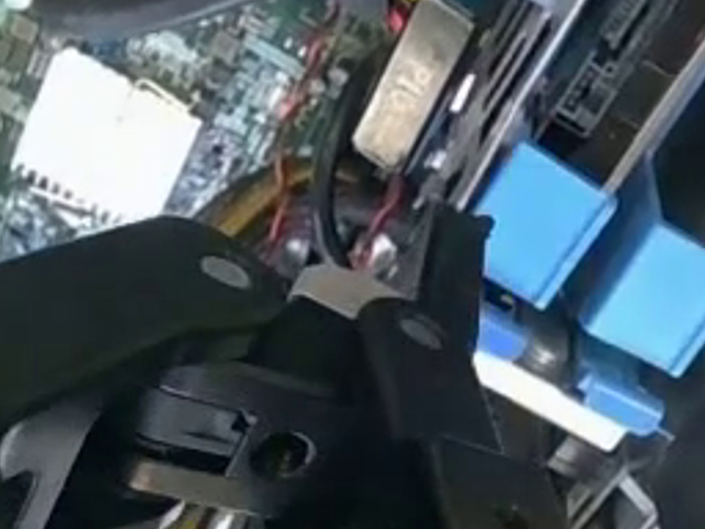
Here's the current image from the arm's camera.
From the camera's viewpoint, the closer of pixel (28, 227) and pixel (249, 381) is pixel (249, 381).
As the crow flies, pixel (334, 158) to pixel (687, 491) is 169mm.
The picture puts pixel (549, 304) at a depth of 227mm.
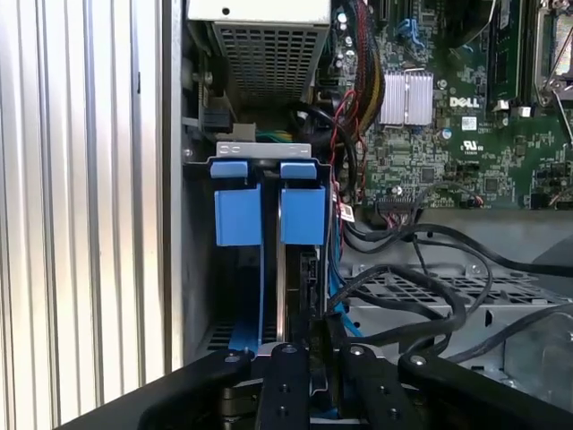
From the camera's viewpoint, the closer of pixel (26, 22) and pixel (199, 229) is pixel (199, 229).
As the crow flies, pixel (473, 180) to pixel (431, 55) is 114mm.
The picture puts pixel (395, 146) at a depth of 306mm.
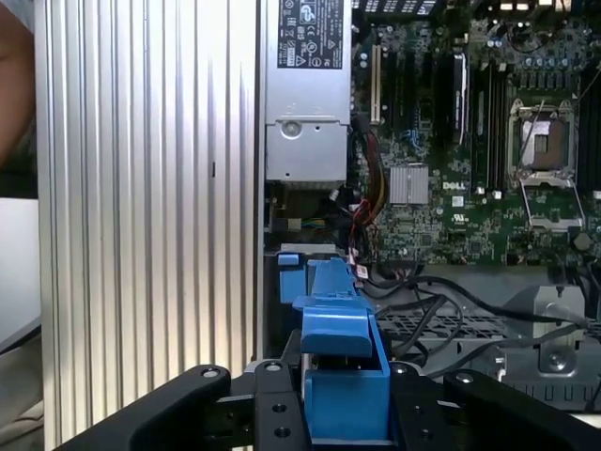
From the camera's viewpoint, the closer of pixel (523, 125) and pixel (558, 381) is pixel (558, 381).
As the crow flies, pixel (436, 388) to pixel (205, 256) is 383mm.
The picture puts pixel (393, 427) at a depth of 92mm.
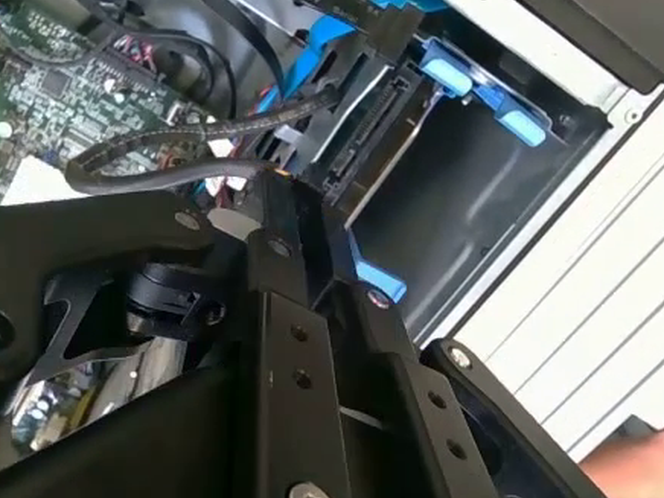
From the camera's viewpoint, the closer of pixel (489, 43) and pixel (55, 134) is pixel (489, 43).
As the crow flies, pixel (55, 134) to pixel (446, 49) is 226mm.
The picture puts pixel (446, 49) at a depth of 193mm.
